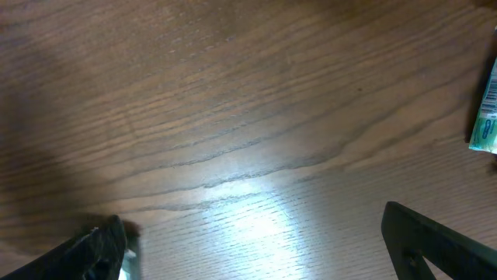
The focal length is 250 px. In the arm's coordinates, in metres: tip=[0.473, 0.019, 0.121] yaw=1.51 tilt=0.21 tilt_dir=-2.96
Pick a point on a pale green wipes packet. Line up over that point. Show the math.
Pale green wipes packet: pixel (482, 143)
Spot straight below the gripper: (254, 147)
Offset right in the image: about 0.181 m
Offset up in the image: about 0.010 m
Image right, in the arm's axes = (cos(yaw), sin(yaw)) = (cos(1.51), sin(1.51)) = (0.061, 0.998)
Image up, in the arm's axes = (-sin(yaw), cos(yaw)) = (-0.998, 0.061)
Move = offset right * image right + offset up * image up = 0.181 * (0.061, 0.998) + 0.010 * (-0.998, 0.061) = (0.001, 0.181) m
Target = tip + move = (0.473, 0.019) + (0.001, 0.181) = (0.474, 0.200) m
Distance to move = sqrt(0.001^2 + 0.181^2) = 0.181 m
Already lined up (within 0.02 m)? 0.181 >= 0.02, so no
